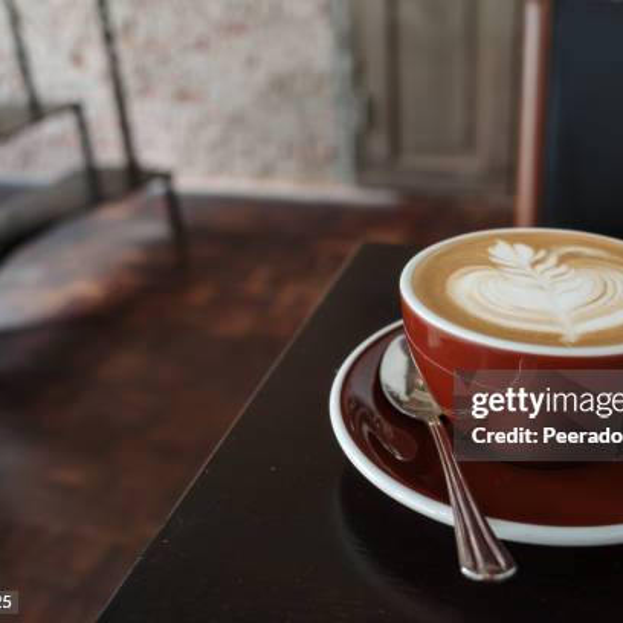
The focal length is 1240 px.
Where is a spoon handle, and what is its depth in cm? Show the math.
Position in the image: (471, 521)
Edges: (431, 419), (493, 581)
Size in the image = √((493 − 431)² + (581 − 419)²) = 173 px
Real size ≈ 5.6 cm
Distance from the camera = focal length × real size ÷ size in the image = 1240 × 5.6 ÷ 173 = 40.1 cm
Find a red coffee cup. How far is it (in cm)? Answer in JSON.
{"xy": [506, 353], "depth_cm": 42.2}
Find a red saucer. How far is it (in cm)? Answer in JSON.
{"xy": [524, 478], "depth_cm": 44.2}
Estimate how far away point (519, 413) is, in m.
0.438
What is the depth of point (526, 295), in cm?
45.6
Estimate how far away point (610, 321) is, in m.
0.442
